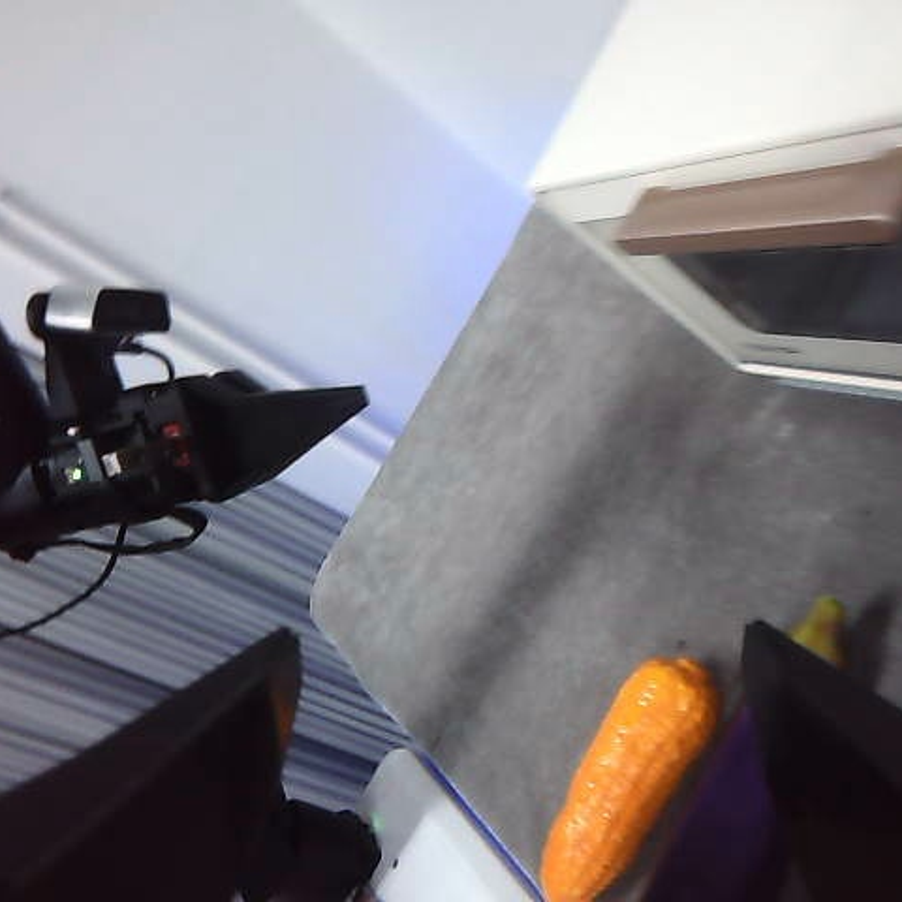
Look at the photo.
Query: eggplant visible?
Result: Yes
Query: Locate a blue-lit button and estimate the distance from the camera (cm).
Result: I can't tell, because I don't see any blue-lit button.
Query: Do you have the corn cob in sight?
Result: Yes
